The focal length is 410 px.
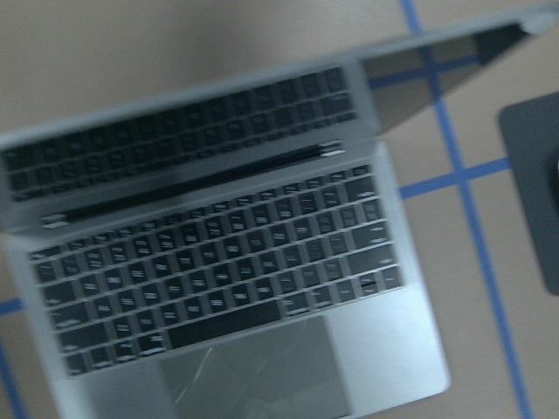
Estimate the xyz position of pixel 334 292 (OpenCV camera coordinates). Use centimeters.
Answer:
(4.5, 6.7, 33.0)

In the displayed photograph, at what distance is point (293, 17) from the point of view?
32.9cm

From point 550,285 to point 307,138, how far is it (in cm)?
24.2

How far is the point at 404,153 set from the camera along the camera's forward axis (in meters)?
0.335

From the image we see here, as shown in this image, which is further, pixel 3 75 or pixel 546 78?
pixel 546 78

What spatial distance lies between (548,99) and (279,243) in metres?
0.259

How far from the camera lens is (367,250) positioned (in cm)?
33.0

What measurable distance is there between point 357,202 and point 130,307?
20.2cm

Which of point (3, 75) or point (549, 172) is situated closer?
point (3, 75)

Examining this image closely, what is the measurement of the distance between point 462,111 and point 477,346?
19.7cm

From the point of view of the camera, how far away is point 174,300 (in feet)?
1.071

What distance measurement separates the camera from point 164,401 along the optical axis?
1.089 feet

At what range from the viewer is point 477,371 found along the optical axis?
340 mm

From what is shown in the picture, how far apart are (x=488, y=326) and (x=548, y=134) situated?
170 millimetres

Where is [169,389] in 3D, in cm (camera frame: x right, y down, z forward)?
(-8.9, 14.6, 33.0)

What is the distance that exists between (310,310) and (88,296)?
17.9cm

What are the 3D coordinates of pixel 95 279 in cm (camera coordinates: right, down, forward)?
(-14.7, 5.5, 32.5)

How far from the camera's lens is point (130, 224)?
1.064 ft

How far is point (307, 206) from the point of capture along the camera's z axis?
1.074 ft

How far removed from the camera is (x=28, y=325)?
327 millimetres
